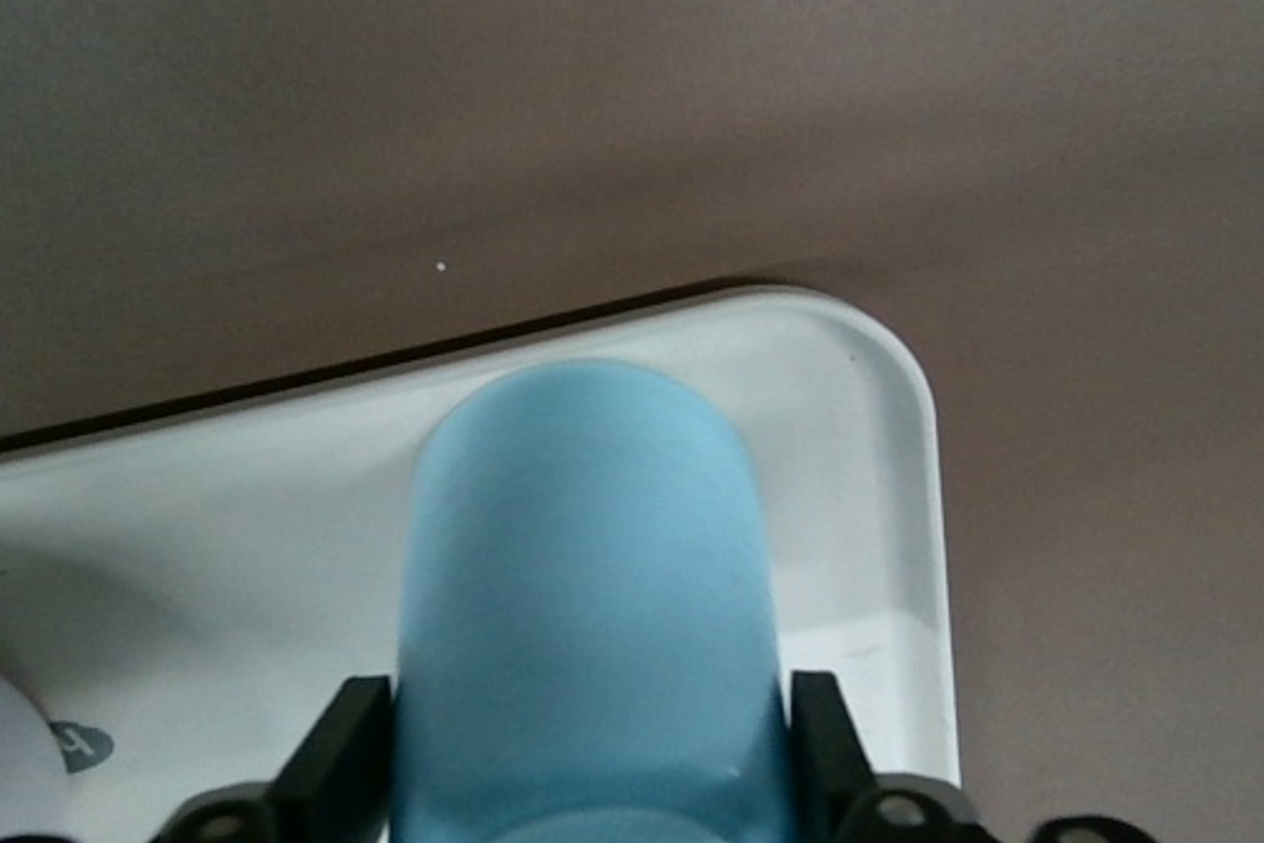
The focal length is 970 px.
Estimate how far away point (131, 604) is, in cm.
20.0
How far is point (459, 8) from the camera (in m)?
0.157
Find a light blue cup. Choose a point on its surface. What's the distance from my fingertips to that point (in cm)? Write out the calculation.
Where the fingertips would meet: pixel (592, 715), depth ≈ 16.4 cm
Light blue cup: pixel (591, 774), depth ≈ 12.2 cm
Ahead = object depth − fingertip depth = 12.2 − 16.4 = -4.2 cm
Right of the fingertips ≈ 0.3 cm
Down from the fingertips ≈ -0.9 cm
Straight-line distance = √(ahead² + right² + down²) = √((-4.2)² + 0.3² + (-0.9)²) = 4.3 cm
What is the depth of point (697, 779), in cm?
12.3
